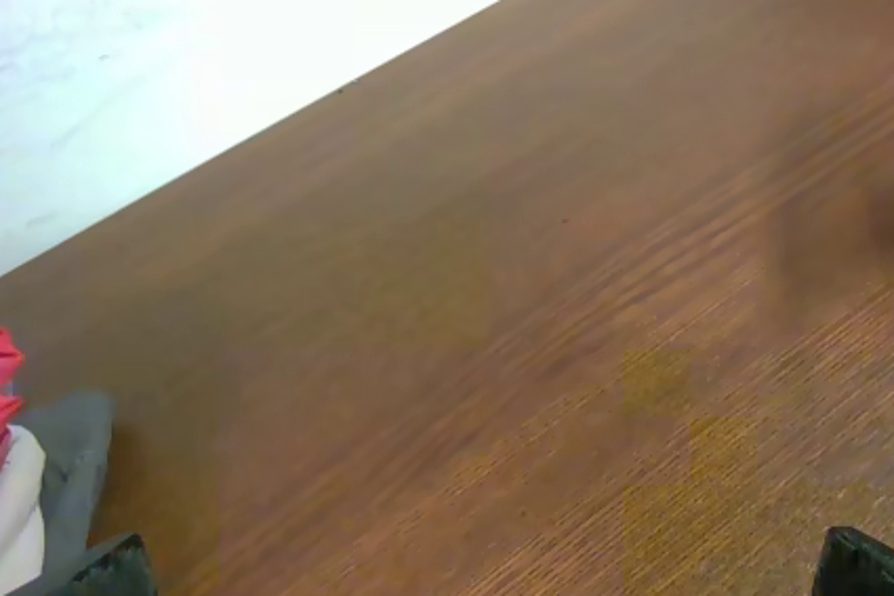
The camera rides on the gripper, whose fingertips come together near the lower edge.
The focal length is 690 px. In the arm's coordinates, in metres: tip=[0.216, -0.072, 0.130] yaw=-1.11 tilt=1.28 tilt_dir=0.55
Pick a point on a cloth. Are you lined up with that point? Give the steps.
Cloth: pixel (5, 559)
Spot straight below the gripper: below the image
Offset right in the image ≈ -0.215 m
Offset up in the image ≈ 0.078 m
Image right, in the arm's axes = (cos(yaw), sin(yaw)) = (cos(-1.11), sin(-1.11)) = (0.445, -0.896)
Image up, in the arm's axes = (-sin(yaw), cos(yaw)) = (0.896, 0.445)
Move = offset right × image right + offset up × image up = -0.215 × (0.445, -0.896) + 0.078 × (0.896, 0.445) = (-0.026, 0.227) m
New position = tip + move = (0.216, -0.072) + (-0.026, 0.227) = (0.190, 0.155) m
Length of the move = √((-0.026)² + 0.227²) = 0.228 m
Lined up (within 0.02 m)? 0.228 ≥ 0.02, so no
